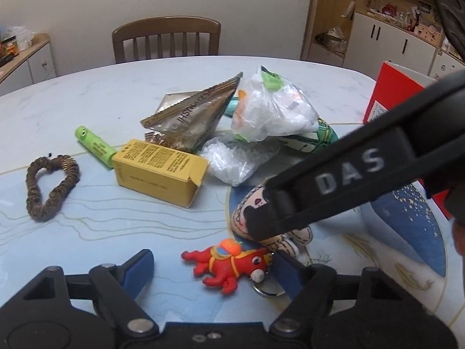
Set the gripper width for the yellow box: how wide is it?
Roughly 4.2 centimeters
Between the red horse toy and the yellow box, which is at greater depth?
The yellow box
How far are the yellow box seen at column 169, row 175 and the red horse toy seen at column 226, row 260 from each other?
Roughly 7.5 centimeters
